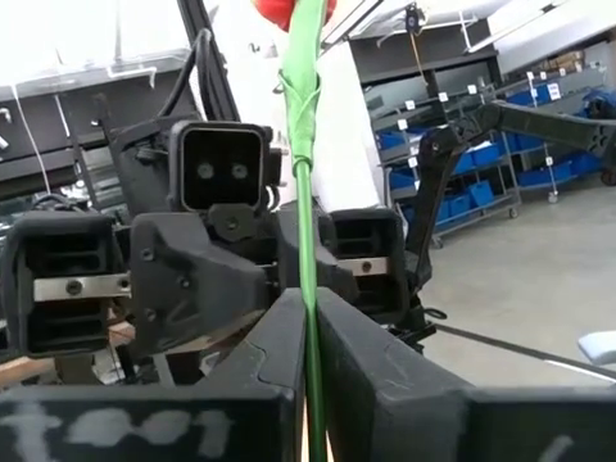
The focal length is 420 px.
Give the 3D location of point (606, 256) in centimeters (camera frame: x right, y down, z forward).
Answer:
(231.2, 19.6, 340.6)

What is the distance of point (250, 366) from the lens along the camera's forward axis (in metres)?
0.06

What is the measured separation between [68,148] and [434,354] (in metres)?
3.79

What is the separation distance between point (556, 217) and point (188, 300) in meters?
5.56

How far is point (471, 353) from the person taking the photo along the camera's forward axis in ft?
8.28

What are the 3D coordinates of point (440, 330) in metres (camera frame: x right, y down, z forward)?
(0.914, 0.691, 2.958)

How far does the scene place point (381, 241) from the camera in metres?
0.23

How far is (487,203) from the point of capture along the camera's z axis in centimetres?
526.2

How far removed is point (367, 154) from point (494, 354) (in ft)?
9.24

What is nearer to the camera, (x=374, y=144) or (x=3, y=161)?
(x=3, y=161)

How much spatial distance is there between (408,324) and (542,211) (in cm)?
534.0

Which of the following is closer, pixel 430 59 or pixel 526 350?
pixel 526 350

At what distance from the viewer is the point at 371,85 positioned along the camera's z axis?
213.19 inches

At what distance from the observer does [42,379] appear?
64.64 inches

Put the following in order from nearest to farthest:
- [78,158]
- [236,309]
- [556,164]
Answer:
[236,309] → [78,158] → [556,164]

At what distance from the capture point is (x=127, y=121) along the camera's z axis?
432.6 centimetres

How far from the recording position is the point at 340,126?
185.28 inches

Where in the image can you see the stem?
(306,244)
